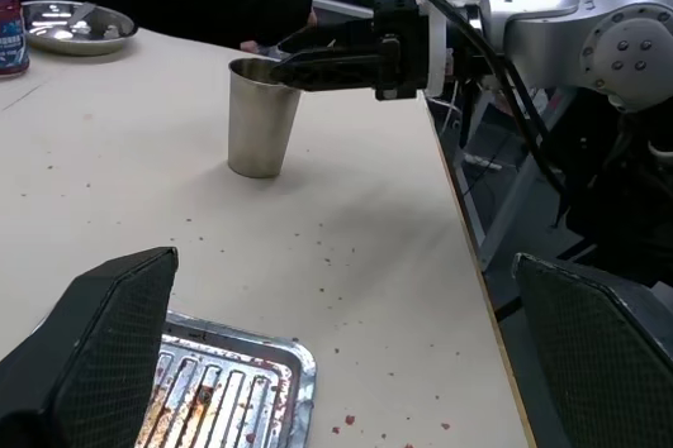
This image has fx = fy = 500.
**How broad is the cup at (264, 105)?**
5.0 cm.

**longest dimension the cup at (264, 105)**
10.0 cm.

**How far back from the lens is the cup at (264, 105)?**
38.1 cm.

